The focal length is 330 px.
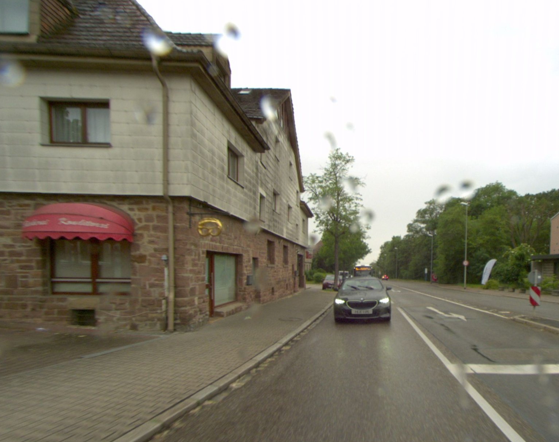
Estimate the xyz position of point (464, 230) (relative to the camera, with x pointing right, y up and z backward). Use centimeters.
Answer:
(2728, -99, -4483)

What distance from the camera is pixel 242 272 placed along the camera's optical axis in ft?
42.4

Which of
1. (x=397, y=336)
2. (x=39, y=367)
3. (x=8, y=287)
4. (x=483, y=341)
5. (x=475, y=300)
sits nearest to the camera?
(x=39, y=367)

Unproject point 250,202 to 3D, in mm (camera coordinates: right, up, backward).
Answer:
(-892, 640, -13266)

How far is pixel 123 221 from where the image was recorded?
29.3 feet

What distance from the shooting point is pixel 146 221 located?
29.2 feet

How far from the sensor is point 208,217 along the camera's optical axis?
1013 cm

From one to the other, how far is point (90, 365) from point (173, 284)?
268cm

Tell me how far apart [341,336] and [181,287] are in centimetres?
442

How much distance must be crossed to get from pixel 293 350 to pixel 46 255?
6523 mm

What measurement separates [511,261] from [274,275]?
34.8 m

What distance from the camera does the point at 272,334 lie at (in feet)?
28.6

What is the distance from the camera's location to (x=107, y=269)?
30.5 feet

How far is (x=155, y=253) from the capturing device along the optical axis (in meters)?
8.78

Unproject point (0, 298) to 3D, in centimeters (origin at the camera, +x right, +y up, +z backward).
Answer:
(-639, -198, -945)

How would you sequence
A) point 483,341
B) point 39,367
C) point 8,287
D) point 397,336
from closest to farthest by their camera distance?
point 39,367 → point 483,341 → point 397,336 → point 8,287

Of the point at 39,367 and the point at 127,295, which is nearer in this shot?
the point at 39,367

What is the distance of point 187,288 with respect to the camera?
28.8 ft

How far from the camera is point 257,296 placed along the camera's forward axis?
48.7ft

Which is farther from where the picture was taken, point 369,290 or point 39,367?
point 369,290

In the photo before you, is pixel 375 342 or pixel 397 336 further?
pixel 397 336

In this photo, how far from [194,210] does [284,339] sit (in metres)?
3.99

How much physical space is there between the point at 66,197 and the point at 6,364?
397cm
